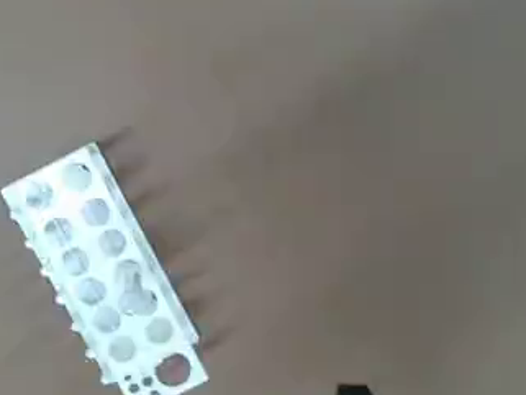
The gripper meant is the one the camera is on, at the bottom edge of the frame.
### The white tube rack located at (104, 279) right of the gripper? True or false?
false

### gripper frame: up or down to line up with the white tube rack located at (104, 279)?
down

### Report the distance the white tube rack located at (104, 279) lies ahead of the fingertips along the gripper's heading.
35.8 centimetres

